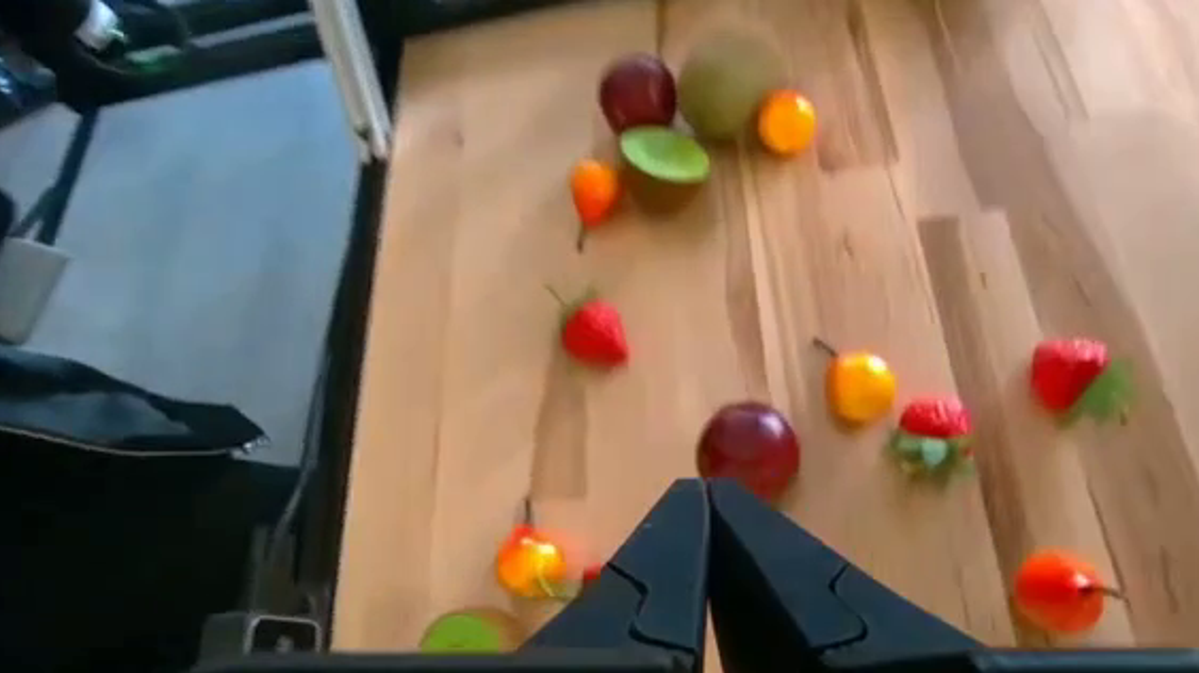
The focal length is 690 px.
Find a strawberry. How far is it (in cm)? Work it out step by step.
Pixel: (1082, 384)
Endpoints: (1080, 339), (1080, 414)
Size in the image = 414 - 339 = 75 px
Actual size ≈ 3.3 cm
Distance = focal length × actual size / size in the image = 690 × 3.3 / 75 = 30.4 cm
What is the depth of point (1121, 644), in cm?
27.5
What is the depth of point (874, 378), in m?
0.313
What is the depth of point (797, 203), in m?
0.385
